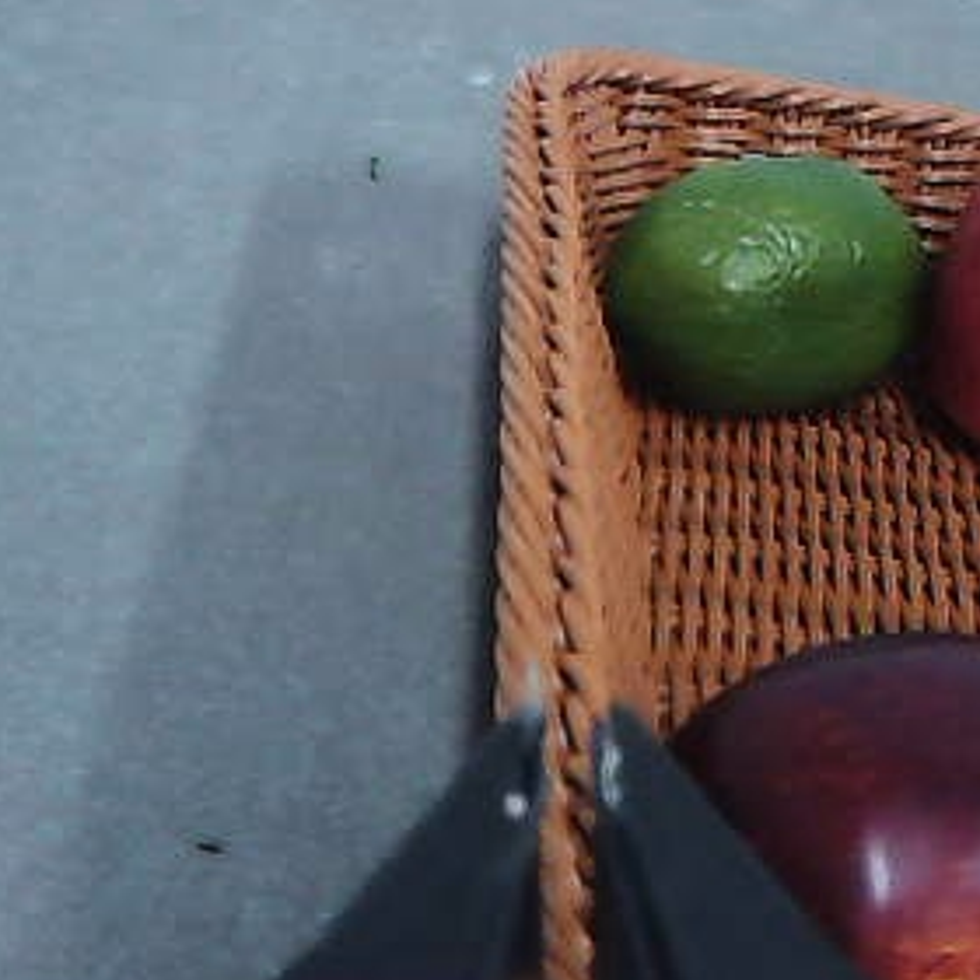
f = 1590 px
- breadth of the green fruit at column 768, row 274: 7 centimetres
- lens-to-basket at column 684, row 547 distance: 32 centimetres
